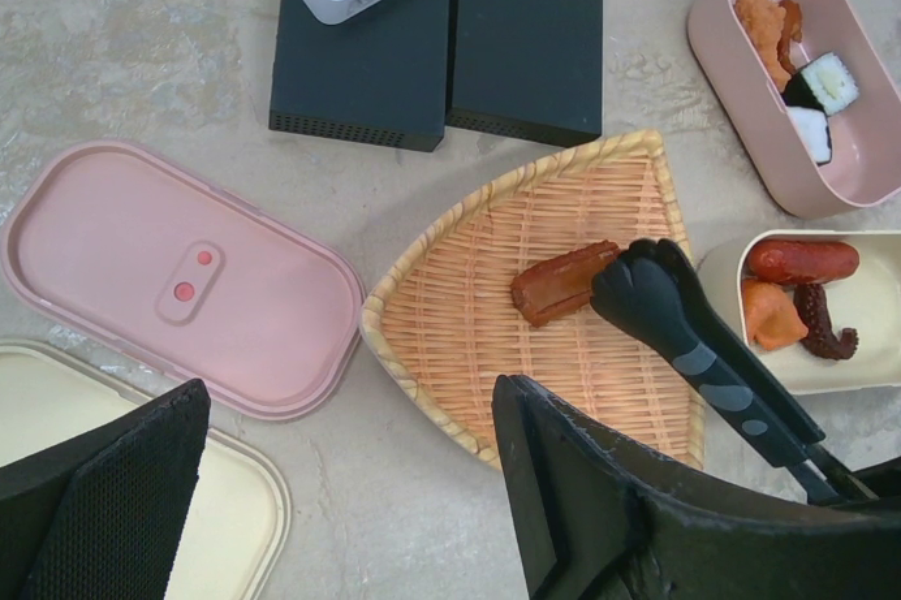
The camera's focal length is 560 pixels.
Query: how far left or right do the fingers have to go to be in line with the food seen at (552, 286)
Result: right 10 cm
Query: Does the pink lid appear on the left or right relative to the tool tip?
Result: left
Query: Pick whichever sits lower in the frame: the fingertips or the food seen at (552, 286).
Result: the fingertips
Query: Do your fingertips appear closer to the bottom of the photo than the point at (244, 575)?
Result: no
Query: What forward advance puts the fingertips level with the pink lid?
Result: 13 cm
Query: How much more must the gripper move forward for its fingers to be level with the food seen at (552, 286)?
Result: 14 cm
